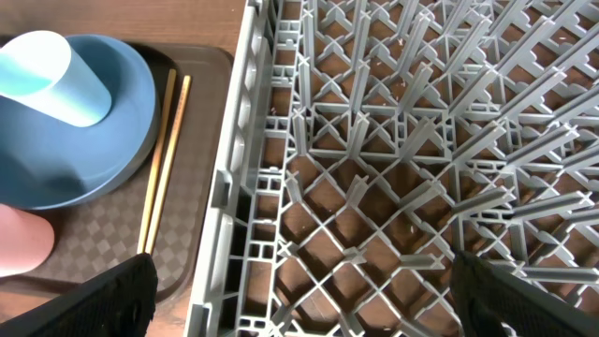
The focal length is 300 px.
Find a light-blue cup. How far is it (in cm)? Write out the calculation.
Position in the image: (61, 82)
Opposite edges: (41, 112), (69, 45)
Size in pixels = sqrt((69 - 41)^2 + (112 - 45)^2) = 73 px
Physical size ≈ 7.1 cm
Depth = focal length * physical size / size in pixels = 300 * 7.1 / 73 = 29.2 cm
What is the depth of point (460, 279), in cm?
9.0
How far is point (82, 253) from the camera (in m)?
0.314
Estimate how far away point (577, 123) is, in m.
0.319
